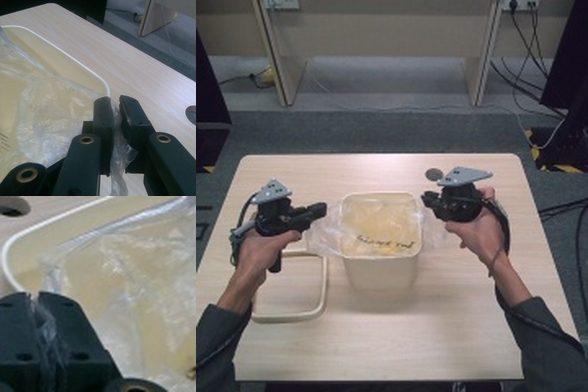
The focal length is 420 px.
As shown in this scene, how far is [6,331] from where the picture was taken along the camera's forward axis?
89mm

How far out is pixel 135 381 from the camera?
3.09 inches

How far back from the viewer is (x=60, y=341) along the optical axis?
0.287 feet

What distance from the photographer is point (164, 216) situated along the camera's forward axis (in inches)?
8.75

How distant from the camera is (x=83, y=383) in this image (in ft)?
0.26

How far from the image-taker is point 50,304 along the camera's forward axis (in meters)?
0.11

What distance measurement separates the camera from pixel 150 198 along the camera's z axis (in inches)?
10.23

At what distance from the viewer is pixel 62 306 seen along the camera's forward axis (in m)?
0.11

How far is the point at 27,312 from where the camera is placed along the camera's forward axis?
0.334 feet
